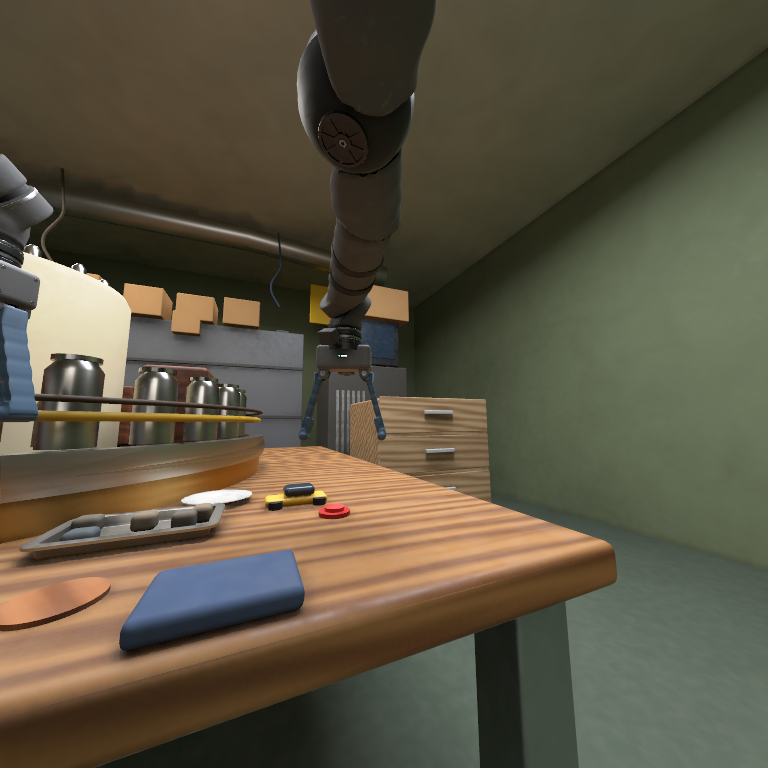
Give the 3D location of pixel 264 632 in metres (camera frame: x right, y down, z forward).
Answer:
(-0.101, 0.211, 0.252)

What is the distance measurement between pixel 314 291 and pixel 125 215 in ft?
6.561

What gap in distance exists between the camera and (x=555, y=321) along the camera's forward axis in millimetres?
3118

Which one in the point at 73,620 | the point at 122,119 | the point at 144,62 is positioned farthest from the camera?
the point at 122,119

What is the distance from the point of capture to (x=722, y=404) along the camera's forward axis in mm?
1975

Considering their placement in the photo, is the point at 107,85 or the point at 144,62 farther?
the point at 107,85

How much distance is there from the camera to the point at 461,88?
2.074 metres

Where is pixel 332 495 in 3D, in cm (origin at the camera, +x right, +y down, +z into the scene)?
(-12.5, 27.1, 72.5)

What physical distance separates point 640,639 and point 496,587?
1527 mm

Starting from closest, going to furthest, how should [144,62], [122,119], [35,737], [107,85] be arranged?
1. [35,737]
2. [144,62]
3. [107,85]
4. [122,119]

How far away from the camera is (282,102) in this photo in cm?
215.5

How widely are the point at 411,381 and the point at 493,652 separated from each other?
538.8 centimetres

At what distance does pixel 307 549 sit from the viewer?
41.4 cm

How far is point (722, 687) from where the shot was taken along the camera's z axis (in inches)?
39.58

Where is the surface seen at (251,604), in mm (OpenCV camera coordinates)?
(-116, 194, 262)

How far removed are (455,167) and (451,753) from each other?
11.705 feet

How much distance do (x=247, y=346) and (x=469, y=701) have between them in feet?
9.652

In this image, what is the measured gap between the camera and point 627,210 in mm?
2544

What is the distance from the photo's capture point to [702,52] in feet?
6.178

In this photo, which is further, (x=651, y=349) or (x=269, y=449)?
(x=651, y=349)

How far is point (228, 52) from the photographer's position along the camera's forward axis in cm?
186.3

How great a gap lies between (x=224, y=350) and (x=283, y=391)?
26.50 inches
